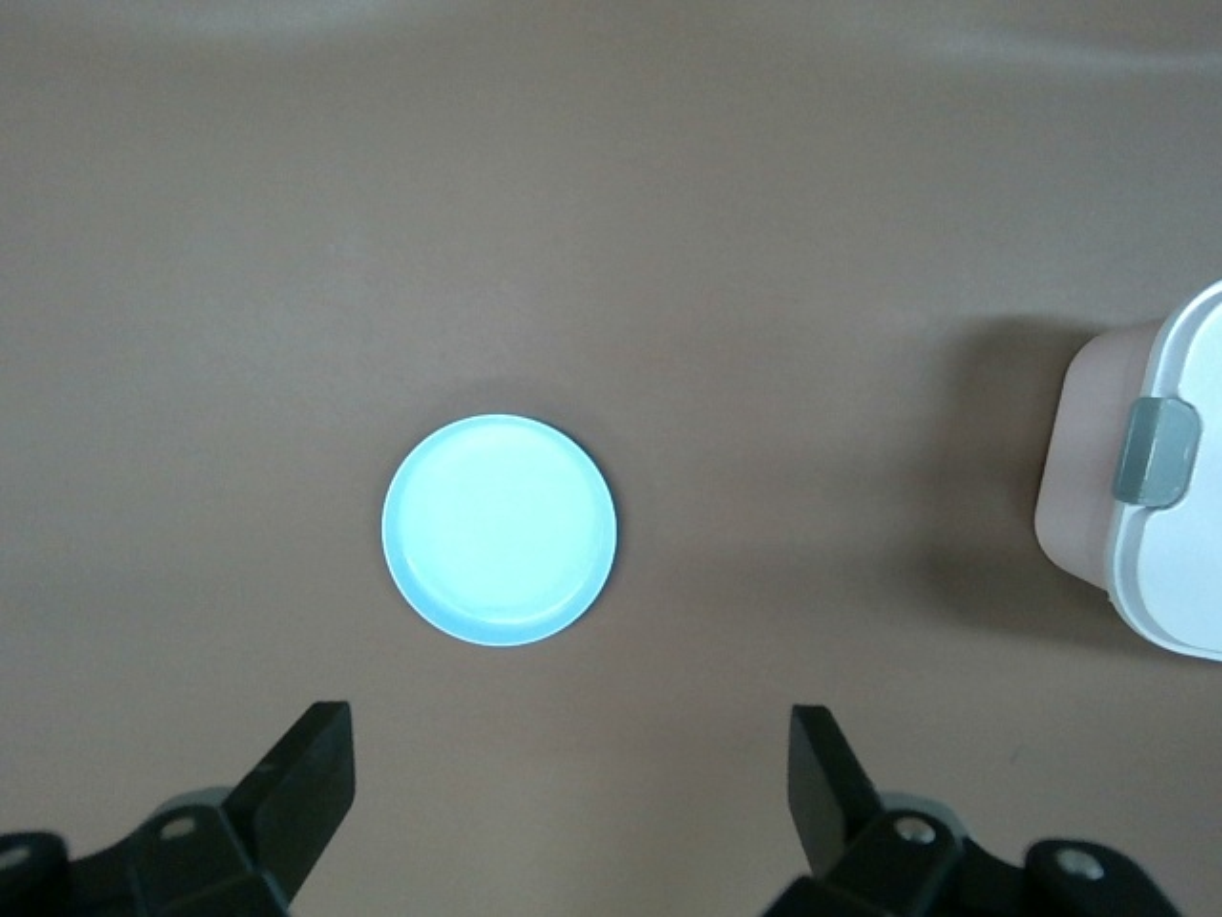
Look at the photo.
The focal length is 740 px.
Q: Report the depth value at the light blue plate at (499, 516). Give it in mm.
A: About 603 mm.
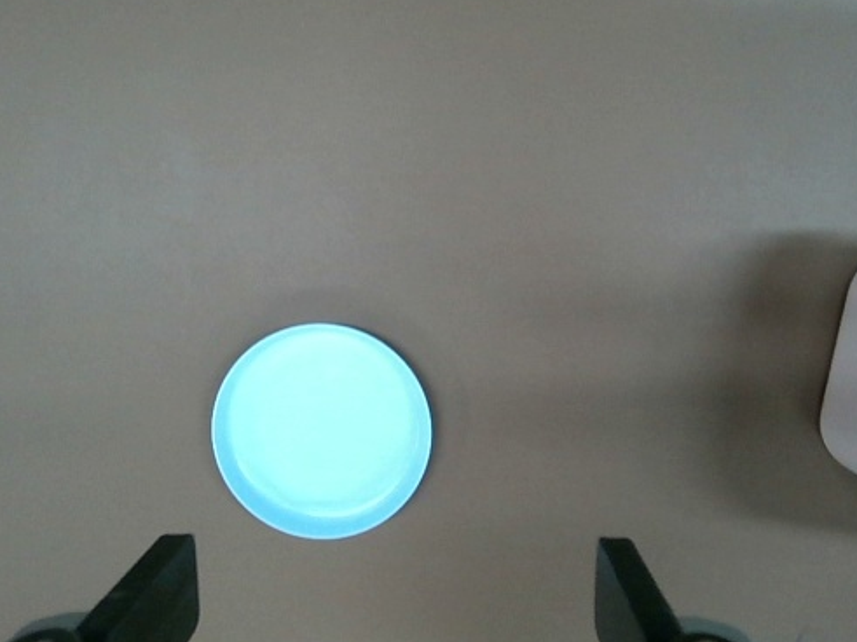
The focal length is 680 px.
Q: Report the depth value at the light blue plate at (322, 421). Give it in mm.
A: About 589 mm.
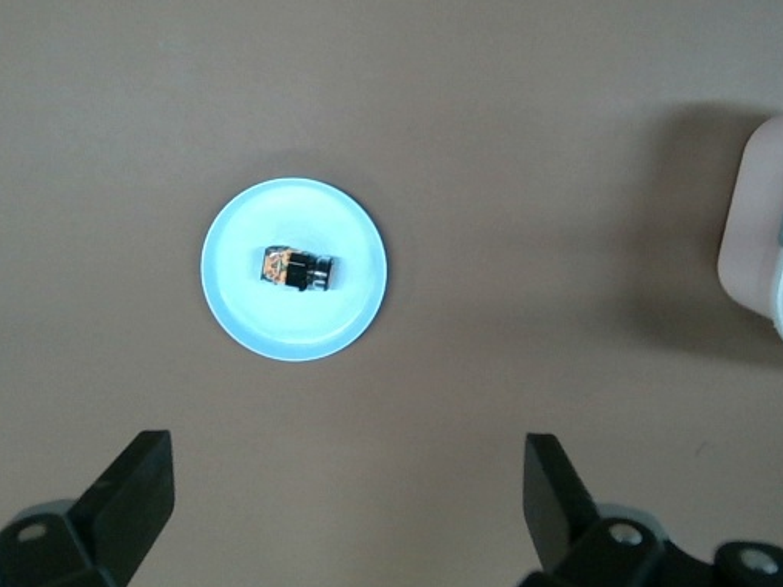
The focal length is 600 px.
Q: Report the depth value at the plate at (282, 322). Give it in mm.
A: About 623 mm.
